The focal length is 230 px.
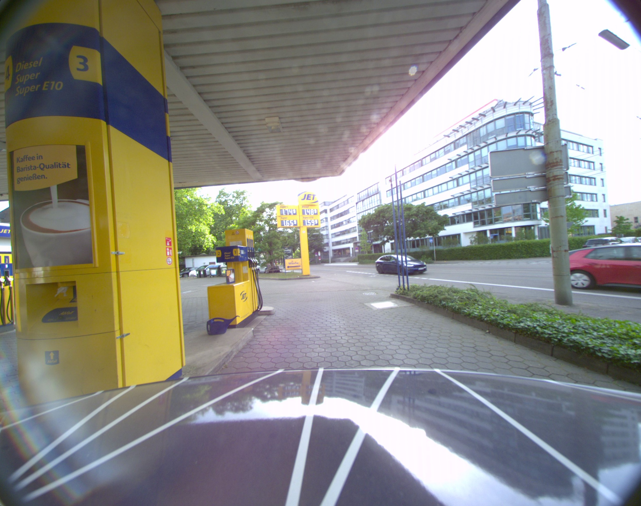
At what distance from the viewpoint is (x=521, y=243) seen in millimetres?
23913

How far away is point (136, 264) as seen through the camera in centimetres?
223

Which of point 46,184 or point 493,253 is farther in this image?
point 493,253

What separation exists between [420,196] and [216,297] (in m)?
47.3

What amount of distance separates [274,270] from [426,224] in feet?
67.8

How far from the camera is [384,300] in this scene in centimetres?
861

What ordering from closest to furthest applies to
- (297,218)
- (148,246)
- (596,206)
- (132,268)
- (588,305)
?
1. (132,268)
2. (148,246)
3. (588,305)
4. (297,218)
5. (596,206)

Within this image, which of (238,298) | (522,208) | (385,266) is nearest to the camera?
(238,298)

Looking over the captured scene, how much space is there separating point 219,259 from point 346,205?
69.5 metres

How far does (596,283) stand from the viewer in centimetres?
765

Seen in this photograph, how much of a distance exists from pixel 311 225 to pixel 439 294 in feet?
52.0

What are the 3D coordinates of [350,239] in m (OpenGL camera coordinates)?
(9.08, 4.96, -71.19)

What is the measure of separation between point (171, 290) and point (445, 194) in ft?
148

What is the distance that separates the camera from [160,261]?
2544mm

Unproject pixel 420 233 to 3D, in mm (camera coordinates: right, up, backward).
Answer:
(12901, 2878, -29570)

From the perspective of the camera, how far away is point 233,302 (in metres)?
4.66

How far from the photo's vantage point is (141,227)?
7.67 feet

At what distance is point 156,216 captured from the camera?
255cm

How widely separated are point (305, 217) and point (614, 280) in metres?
18.1

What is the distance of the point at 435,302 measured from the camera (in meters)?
6.07

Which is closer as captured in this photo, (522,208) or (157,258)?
(157,258)

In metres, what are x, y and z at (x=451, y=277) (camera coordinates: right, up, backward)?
(8.39, -1.42, -14.57)
